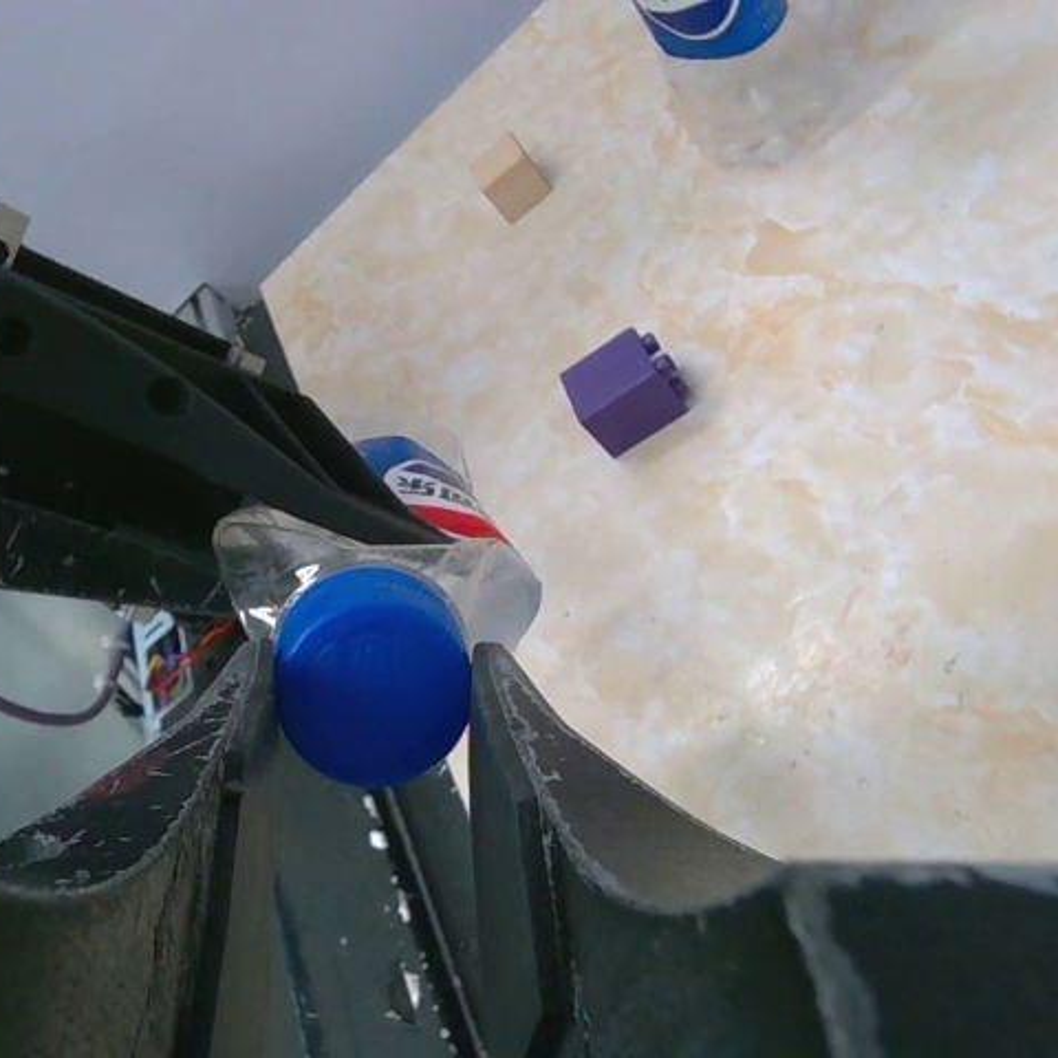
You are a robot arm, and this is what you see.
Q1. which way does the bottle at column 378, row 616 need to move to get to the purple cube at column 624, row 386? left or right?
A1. right

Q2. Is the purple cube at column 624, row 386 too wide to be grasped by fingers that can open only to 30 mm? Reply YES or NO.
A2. YES

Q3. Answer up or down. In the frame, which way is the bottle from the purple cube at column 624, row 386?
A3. down

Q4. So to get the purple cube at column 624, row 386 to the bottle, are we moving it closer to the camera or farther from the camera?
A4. closer

